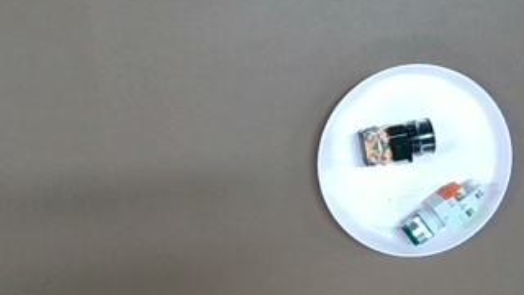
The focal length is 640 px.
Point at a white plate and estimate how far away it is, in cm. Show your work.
Position in the image: (369, 200)
Opposite edges: (345, 229), (483, 91)
Size in the image = sqrt((483 - 345)**2 + (229 - 91)**2) = 195 px
Actual size ~ 18.5 cm
Distance from the camera = focal length * actual size / size in the image = 640 * 18.5 / 195 = 60.7 cm
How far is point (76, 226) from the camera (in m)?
0.637
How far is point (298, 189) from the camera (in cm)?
62.7
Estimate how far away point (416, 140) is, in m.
0.591
